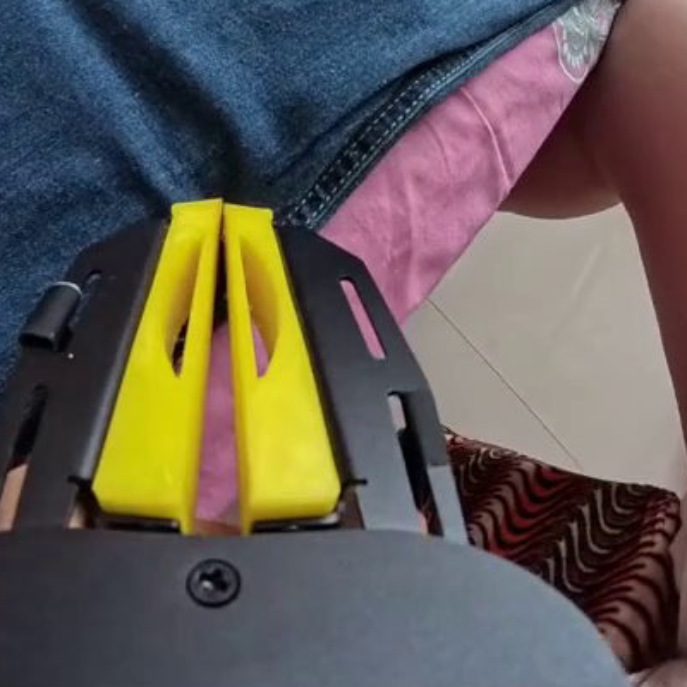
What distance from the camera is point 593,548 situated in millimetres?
291

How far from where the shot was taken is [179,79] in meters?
0.161

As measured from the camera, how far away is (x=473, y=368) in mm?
815

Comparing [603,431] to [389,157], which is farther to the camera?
[603,431]

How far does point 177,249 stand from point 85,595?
72 millimetres

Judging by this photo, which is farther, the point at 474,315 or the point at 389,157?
the point at 474,315

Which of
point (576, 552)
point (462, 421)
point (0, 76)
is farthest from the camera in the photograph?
point (462, 421)

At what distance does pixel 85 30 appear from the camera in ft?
0.492

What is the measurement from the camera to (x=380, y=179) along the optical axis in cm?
19.7

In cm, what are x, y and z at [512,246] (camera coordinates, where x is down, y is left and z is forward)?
(-16.2, -31.4, 86.6)

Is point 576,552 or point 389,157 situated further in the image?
point 576,552

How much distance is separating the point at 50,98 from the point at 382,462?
0.173 meters

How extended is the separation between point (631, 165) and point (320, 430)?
0.347 meters

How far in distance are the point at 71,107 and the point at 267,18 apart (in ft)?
0.308

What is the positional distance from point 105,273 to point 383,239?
13.6cm

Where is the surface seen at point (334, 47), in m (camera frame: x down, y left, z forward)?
(-0.125, 0.000, 0.182)

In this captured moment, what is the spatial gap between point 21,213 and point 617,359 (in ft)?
3.430

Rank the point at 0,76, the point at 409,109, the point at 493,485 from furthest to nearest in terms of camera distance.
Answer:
1. the point at 493,485
2. the point at 409,109
3. the point at 0,76

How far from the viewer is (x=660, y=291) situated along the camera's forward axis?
31.3cm

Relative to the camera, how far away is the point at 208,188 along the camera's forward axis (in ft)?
0.542

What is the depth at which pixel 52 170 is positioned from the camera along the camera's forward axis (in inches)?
5.70

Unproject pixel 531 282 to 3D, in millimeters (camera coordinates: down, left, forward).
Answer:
(-96, -348, 874)

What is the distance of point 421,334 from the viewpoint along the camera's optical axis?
79.1cm
